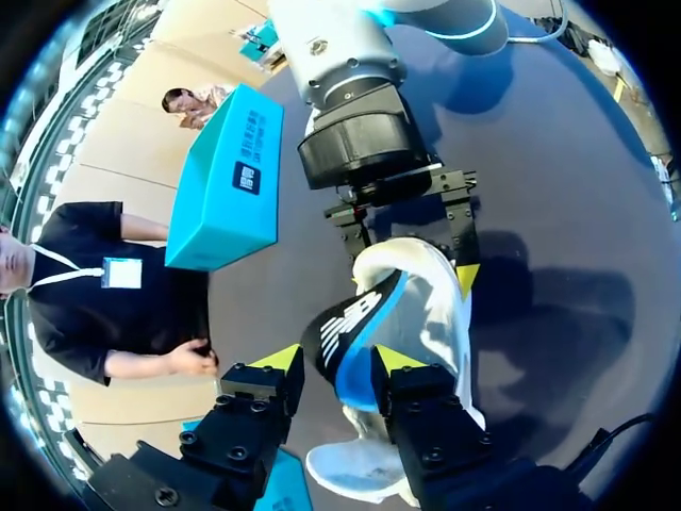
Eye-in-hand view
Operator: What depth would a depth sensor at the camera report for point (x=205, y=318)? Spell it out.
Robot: Twenty-one inches
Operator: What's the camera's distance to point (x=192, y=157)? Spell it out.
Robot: Twenty inches
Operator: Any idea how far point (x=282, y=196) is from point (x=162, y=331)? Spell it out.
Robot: Twenty inches
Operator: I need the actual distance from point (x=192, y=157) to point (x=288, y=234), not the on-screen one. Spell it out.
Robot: Nineteen inches
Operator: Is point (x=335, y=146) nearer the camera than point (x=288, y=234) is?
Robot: Yes
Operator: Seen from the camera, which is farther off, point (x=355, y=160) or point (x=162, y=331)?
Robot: Point (x=162, y=331)
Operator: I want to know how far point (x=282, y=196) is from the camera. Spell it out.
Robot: Fifteen inches
